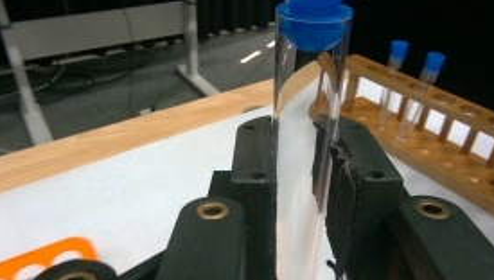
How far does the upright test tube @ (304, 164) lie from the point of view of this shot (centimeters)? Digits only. 8.2
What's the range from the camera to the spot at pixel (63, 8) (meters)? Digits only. 1.809
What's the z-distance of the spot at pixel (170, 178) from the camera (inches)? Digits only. 16.2
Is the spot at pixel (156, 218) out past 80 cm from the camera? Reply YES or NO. NO.
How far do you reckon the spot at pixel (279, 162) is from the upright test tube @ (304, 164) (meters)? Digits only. 0.005
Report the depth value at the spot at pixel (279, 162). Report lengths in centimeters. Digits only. 8.2
